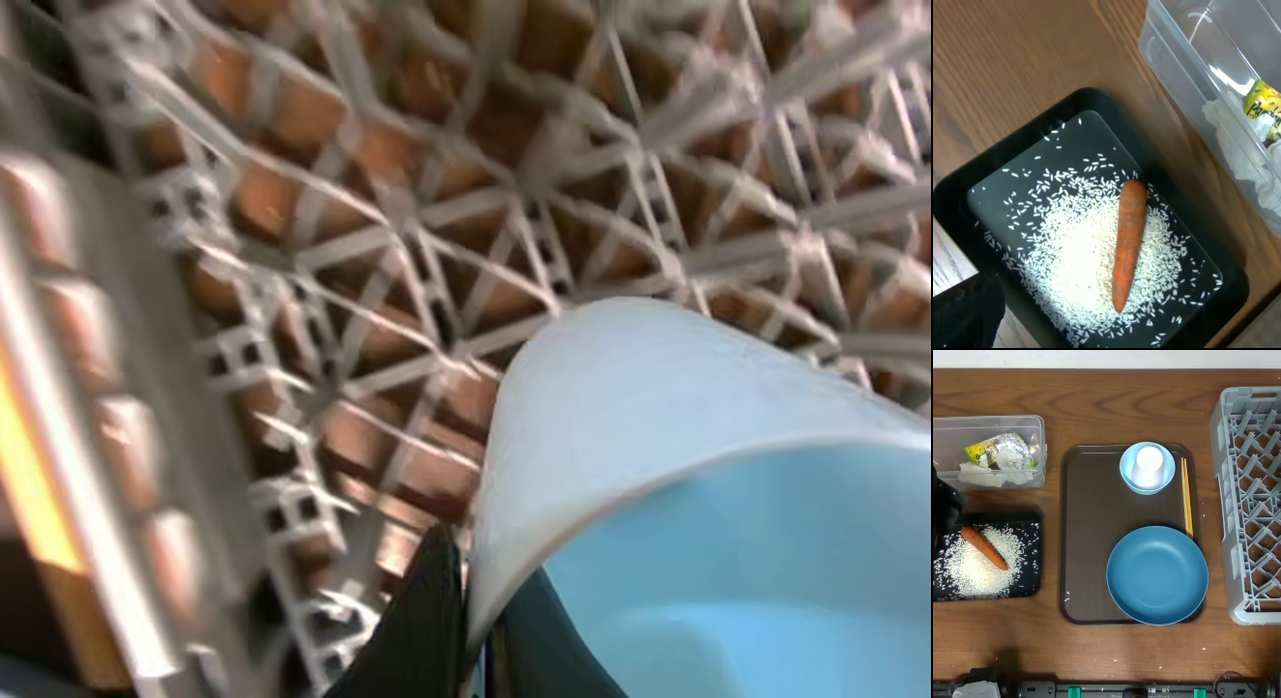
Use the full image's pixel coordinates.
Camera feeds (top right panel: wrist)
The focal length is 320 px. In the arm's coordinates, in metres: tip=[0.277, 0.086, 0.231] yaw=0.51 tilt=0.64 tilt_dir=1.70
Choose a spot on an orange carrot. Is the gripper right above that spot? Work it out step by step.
Orange carrot: at (1128, 242)
Where the gripper would land: (1086, 236)
Error right in the image ≈ 0.039 m
Error up in the image ≈ -0.004 m
Image right, in the arm's axes = (cos(yaw), sin(yaw)) = (cos(0.51), sin(0.51)) = (0.873, 0.488)
Image up, in the arm's axes = (-sin(yaw), cos(yaw)) = (-0.488, 0.873)
Move = error right × image right + error up × image up = 0.039 × (0.873, 0.488) + (-0.004) × (-0.488, 0.873) = (0.036, 0.016) m
Goal = tip + move = (0.277, 0.086) + (0.036, 0.016) = (0.313, 0.102) m
Distance to move = √(0.036² + 0.016²) = 0.039 m
Lined up (within 0.02 m)? 0.039 ≥ 0.02, so no
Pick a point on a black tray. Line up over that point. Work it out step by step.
Black tray: at (964, 197)
Where the gripper would land: (1086, 236)
Error right in the image ≈ -0.118 m
Error up in the image ≈ 0.036 m
Image right, in the arm's axes = (cos(yaw), sin(yaw)) = (cos(0.51), sin(0.51)) = (0.873, 0.488)
Image up, in the arm's axes = (-sin(yaw), cos(yaw)) = (-0.488, 0.873)
Move = error right × image right + error up × image up = -0.118 × (0.873, 0.488) + 0.036 × (-0.488, 0.873) = (-0.121, -0.026) m
Goal = tip + move = (0.277, 0.086) + (-0.121, -0.026) = (0.156, 0.060) m
Distance to move = √((-0.121)² + (-0.026)²) = 0.124 m
Lined up already (within 0.02 m)? 0.124 ≥ 0.02, so no
